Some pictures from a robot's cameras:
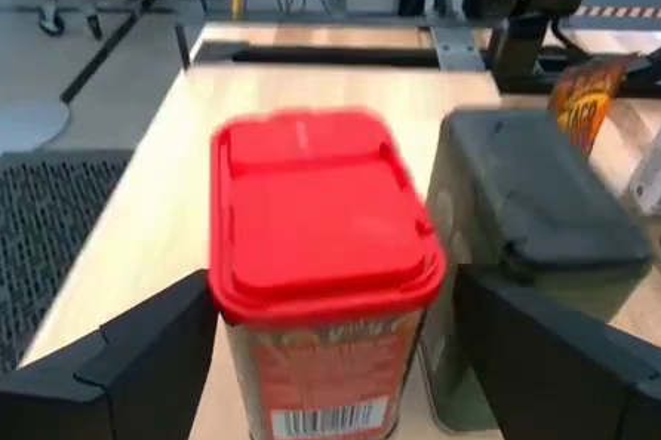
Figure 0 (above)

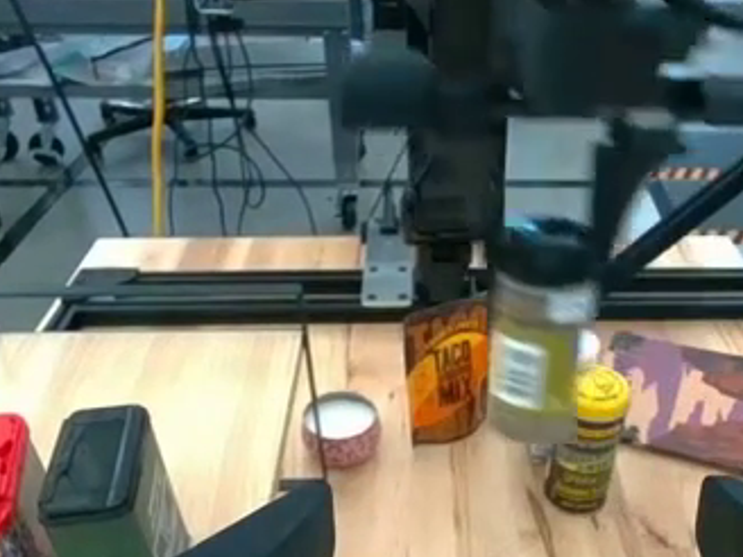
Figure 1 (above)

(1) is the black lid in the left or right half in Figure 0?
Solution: Right.
